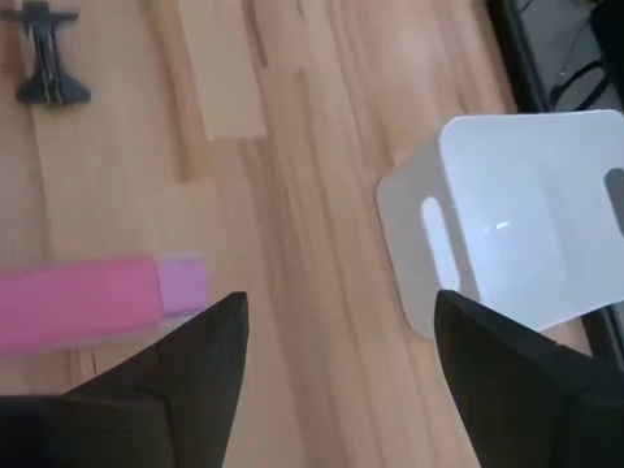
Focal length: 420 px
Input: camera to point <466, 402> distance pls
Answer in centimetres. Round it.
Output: 9
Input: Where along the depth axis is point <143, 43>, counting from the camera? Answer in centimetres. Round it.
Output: 26
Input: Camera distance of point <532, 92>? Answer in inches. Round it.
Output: 15
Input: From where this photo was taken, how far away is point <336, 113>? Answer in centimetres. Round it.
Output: 31
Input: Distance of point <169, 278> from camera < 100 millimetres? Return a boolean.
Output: false
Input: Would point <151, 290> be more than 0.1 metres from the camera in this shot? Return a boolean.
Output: true
